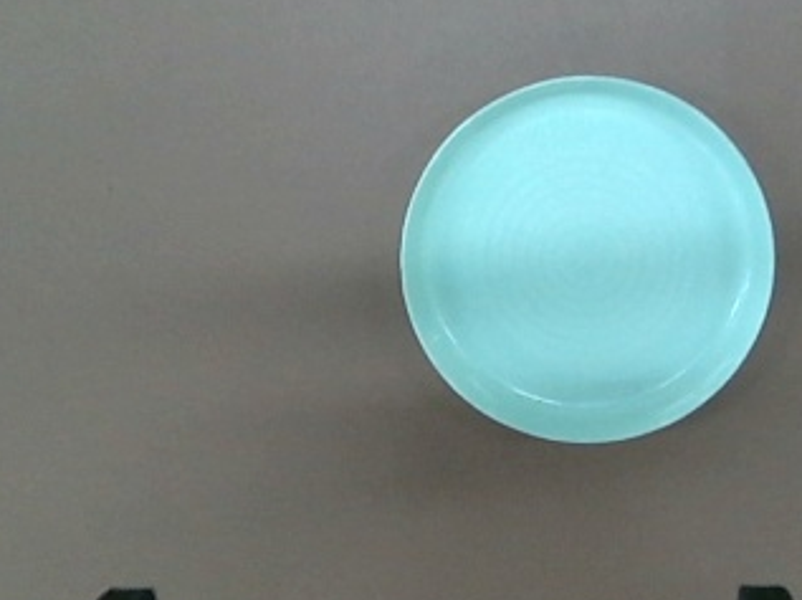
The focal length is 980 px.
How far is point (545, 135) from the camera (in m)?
0.485
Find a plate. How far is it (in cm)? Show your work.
Pixel: (585, 229)
Endpoints: (421, 343), (751, 178)
Span in pixels = √((751 - 421)² + (343 - 178)²) = 369 px
Actual span ≈ 18.3 cm
Depth = focal length · actual span / span in pixels = 980 · 18.3 / 369 = 48.6 cm
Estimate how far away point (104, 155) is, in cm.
49.6
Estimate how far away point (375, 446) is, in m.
0.519
